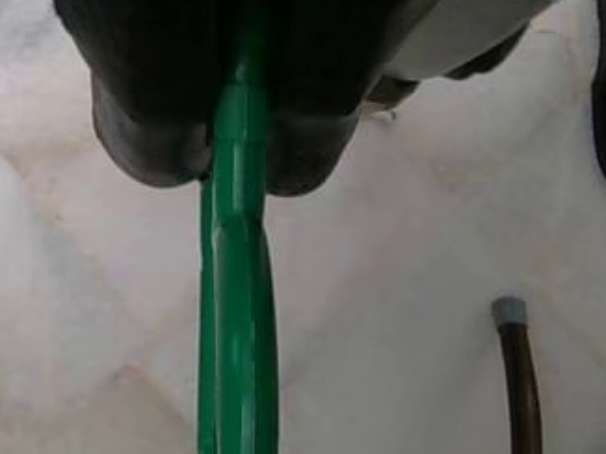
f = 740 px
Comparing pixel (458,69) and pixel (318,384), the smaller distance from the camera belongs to pixel (458,69).
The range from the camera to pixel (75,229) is 59.3 cm.
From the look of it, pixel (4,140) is 58.7 cm from the camera.
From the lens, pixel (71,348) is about 59.5 cm away.
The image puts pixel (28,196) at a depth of 59.0 cm.
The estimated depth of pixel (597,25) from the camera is 62.0 cm.
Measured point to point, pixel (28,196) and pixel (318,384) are 28.2 cm apart.
